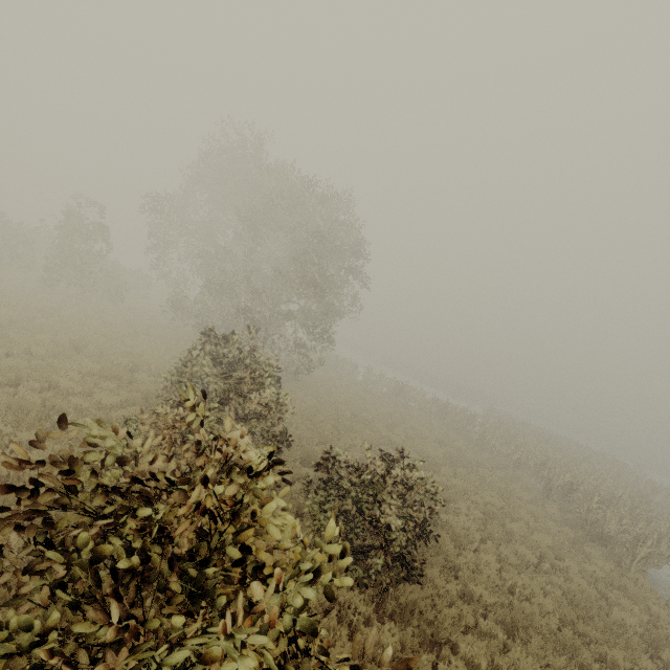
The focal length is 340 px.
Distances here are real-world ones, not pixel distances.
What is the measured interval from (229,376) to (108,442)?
5.49 m

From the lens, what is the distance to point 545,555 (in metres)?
10.4

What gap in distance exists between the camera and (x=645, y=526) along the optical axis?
1398cm

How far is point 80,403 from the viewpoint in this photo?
8930 mm

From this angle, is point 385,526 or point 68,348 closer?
point 385,526

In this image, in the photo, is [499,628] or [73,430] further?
[499,628]

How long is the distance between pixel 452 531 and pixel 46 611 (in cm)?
959

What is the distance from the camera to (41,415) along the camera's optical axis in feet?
26.3

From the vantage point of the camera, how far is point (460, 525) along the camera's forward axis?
31.2 feet

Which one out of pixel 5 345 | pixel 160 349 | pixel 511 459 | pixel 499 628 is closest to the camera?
pixel 499 628

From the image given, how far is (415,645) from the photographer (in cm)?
586

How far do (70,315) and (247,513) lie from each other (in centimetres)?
1749

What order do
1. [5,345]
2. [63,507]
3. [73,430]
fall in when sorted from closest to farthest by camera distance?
[63,507] → [73,430] → [5,345]

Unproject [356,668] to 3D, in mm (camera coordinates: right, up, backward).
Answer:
(118, -1840, -1849)

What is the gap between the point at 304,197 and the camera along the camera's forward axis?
1895cm

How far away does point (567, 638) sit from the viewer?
6707mm

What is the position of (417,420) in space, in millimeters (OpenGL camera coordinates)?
(5569, -5782, -22703)

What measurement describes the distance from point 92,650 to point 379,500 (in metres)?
4.68

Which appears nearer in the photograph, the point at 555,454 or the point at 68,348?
the point at 68,348

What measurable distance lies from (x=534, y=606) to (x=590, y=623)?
7.91ft

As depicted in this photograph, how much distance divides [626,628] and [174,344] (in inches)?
788
